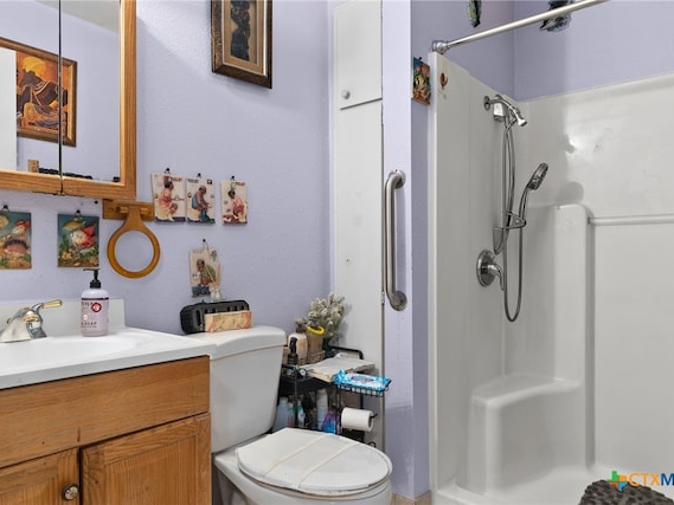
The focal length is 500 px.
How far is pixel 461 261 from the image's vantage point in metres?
2.06

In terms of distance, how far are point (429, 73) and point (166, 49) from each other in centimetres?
96

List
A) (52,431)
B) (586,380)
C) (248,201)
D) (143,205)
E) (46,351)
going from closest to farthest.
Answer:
(52,431), (46,351), (143,205), (248,201), (586,380)

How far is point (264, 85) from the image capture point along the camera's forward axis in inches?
76.5

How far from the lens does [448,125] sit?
1968 millimetres

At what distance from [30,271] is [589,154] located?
7.62ft

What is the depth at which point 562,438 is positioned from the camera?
2.24m

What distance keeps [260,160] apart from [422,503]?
1431 mm

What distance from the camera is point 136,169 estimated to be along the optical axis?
1.56 metres

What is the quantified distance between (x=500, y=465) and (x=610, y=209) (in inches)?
48.9

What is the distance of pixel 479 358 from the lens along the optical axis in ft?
7.15

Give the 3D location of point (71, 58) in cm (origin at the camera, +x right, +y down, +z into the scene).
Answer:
(-77, -56, 142)

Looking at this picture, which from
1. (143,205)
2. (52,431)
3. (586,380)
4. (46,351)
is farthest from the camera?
(586,380)

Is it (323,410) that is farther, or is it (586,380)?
(586,380)

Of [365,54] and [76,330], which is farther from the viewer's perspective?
[365,54]

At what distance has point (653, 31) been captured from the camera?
2190 mm

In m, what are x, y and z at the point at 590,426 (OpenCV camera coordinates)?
(1.16, 0.80, 2.29)

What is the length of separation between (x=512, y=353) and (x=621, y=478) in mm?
676

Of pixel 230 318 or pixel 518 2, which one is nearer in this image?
pixel 230 318

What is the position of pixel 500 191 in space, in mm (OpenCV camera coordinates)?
(774, -292, 2360)

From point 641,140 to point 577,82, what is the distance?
0.42 m

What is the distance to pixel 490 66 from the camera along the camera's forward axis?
239 centimetres

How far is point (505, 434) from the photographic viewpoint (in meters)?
2.02
